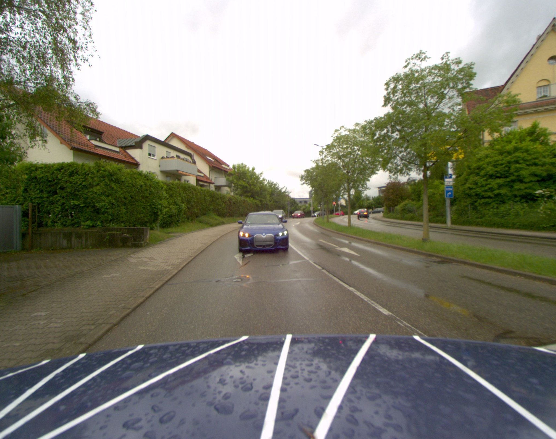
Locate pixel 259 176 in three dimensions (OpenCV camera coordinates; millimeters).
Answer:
(-2919, -7219, 40783)

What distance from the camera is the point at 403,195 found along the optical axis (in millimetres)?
36731

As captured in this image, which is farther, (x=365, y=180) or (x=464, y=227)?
(x=464, y=227)

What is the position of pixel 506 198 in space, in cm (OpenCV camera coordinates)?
(1558, -143, 1600)

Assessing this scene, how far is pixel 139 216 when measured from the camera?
12.0 m

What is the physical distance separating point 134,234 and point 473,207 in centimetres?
2208

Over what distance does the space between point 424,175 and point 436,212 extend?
1836 centimetres

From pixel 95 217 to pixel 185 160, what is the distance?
19.5m

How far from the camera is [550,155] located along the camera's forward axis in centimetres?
1666

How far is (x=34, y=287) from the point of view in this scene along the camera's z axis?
5.62 m

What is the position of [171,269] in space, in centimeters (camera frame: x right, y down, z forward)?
(-294, 137, 709)

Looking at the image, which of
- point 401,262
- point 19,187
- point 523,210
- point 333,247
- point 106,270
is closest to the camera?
point 19,187

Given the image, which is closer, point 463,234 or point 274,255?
point 274,255

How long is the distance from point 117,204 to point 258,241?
6.55 metres

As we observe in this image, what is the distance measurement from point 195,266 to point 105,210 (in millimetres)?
5520

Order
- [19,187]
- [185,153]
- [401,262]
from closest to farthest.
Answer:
[19,187] < [401,262] < [185,153]

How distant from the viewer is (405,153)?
9.10 m

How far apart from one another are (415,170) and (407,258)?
2.98 metres

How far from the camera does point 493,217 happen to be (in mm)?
16494

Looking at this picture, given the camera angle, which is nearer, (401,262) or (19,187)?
(19,187)

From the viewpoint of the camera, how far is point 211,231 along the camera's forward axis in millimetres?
18621

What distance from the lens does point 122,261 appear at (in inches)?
313

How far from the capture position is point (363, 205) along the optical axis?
75.8 meters
